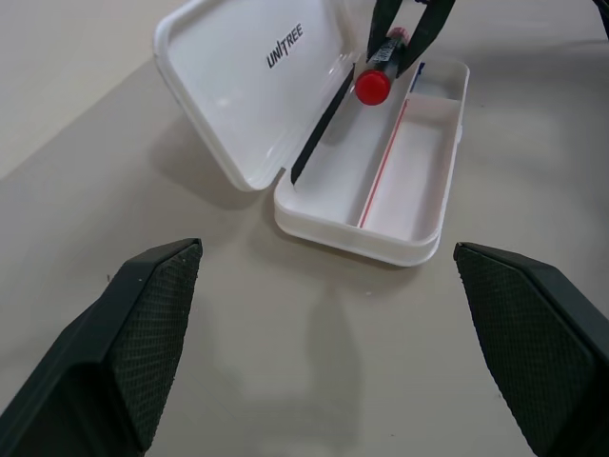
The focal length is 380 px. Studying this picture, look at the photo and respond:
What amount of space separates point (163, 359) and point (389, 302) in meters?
0.125

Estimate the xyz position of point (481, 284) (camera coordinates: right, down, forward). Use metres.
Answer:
(0.043, 0.013, 0.090)

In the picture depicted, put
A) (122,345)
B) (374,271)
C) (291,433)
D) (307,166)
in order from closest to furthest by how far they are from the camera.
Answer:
(122,345), (291,433), (374,271), (307,166)

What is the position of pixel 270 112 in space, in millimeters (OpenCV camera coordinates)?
(-19, -67, 214)

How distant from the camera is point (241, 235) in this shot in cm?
20.7

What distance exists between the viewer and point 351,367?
15.5cm

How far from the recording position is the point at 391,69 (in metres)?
0.220

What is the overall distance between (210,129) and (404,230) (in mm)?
113

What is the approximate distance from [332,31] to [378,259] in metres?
0.186

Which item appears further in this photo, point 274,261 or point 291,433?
point 274,261

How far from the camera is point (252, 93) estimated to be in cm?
20.0

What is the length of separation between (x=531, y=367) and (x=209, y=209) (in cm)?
18.3

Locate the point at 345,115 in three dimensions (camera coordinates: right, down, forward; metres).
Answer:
(0.030, -0.082, 0.271)

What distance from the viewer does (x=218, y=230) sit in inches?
8.25

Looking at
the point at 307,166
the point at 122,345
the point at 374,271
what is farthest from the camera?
the point at 307,166

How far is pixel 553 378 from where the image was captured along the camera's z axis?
64mm

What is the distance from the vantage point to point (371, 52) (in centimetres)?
23.9

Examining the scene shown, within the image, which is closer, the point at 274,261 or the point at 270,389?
the point at 270,389

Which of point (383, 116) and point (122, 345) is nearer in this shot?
point (122, 345)

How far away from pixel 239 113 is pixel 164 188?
0.076m

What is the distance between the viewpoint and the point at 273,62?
0.711 ft

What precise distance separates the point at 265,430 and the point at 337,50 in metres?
0.258

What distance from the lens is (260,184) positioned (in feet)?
0.640
